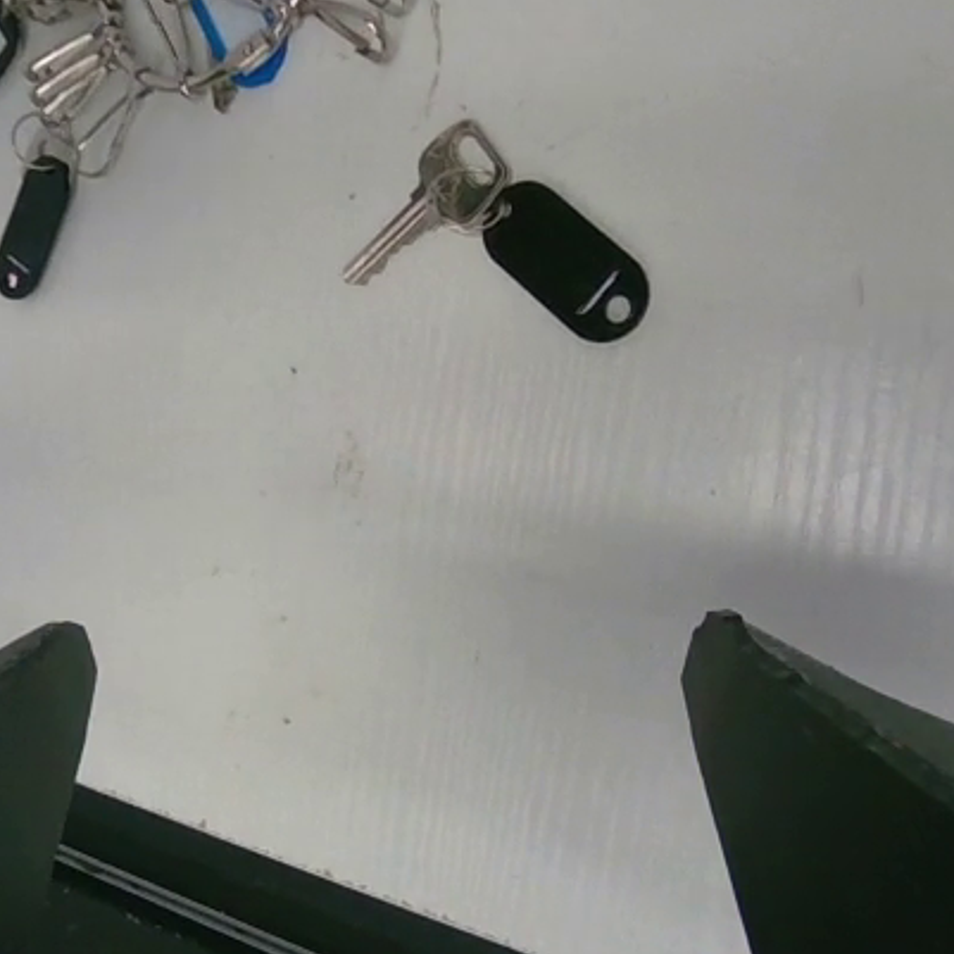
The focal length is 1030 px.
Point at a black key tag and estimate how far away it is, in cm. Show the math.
Location: (550, 248)
Edge pixels: (500, 209), (635, 322)
Size in pixels = √((635 - 500)² + (322 - 209)²) = 176 px
True size ≈ 4.4 cm
Depth = focal length × true size / size in pixels = 1030 × 4.4 / 176 = 25.8 cm
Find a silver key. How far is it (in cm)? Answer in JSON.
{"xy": [457, 189], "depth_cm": 25.9}
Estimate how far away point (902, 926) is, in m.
0.087
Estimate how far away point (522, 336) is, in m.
0.253
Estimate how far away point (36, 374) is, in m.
0.338
